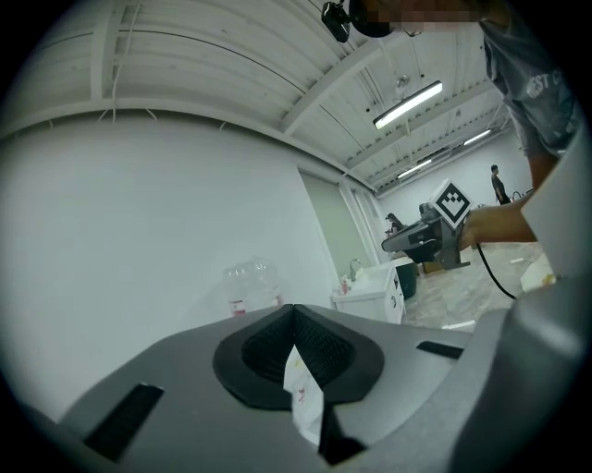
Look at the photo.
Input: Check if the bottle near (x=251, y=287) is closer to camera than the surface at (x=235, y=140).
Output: yes
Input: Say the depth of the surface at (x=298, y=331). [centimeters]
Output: Roughly 9.6 cm.
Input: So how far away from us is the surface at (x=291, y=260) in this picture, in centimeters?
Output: About 108.1 cm from the camera.
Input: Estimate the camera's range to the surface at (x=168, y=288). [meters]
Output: 0.502 m, roughly.
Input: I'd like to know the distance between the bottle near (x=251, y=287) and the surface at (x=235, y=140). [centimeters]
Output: approx 131.3 cm
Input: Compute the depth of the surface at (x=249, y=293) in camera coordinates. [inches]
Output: 20.2 in from the camera.
